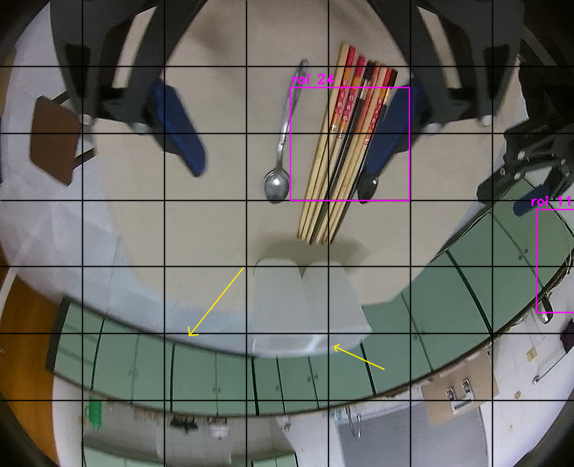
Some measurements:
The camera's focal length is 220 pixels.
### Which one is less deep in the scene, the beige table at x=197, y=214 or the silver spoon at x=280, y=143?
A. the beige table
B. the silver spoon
B. the silver spoon

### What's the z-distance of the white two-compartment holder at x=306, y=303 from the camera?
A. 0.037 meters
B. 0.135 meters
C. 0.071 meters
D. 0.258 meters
D. 0.258 meters

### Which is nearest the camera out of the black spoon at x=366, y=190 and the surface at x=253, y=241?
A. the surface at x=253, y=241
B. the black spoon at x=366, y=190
B. the black spoon at x=366, y=190

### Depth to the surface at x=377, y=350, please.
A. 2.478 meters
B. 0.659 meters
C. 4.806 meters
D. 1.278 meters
D. 1.278 meters

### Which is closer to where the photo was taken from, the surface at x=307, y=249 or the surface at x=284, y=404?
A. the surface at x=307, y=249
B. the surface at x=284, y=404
A. the surface at x=307, y=249

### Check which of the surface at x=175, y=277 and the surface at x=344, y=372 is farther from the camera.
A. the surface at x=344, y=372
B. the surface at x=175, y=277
A. the surface at x=344, y=372

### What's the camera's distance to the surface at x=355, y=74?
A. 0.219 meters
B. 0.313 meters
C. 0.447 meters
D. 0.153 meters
D. 0.153 meters

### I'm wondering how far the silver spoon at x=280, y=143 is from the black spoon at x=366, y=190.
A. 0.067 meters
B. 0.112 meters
B. 0.112 meters

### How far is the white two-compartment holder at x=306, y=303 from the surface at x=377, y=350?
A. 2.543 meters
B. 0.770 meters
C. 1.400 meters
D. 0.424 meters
C. 1.400 meters

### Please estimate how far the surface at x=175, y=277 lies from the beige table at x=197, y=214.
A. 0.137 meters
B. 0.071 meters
A. 0.137 meters

